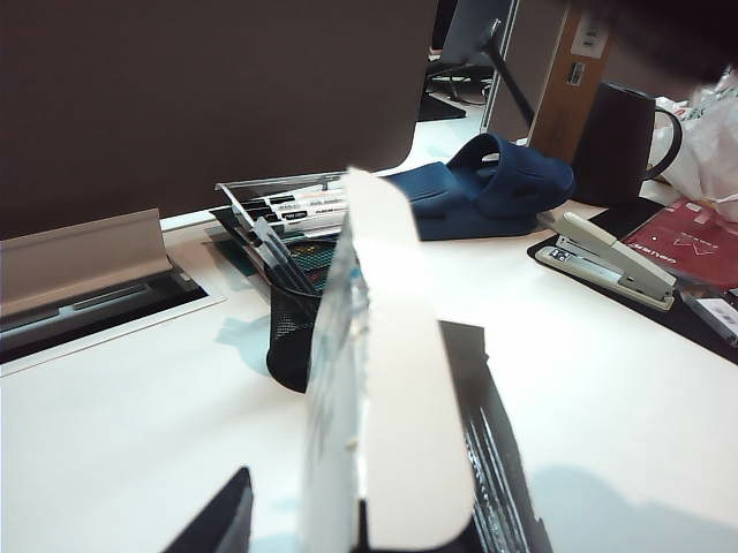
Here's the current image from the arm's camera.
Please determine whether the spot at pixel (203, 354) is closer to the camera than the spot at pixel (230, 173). yes
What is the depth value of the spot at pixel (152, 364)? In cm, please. From where the picture was taken, the spot at pixel (152, 364) is about 44 cm away.
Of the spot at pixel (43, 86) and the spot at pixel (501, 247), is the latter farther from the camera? yes
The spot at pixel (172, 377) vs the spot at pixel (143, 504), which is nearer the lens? Of the spot at pixel (172, 377) and the spot at pixel (143, 504), the camera is closer to the spot at pixel (143, 504).
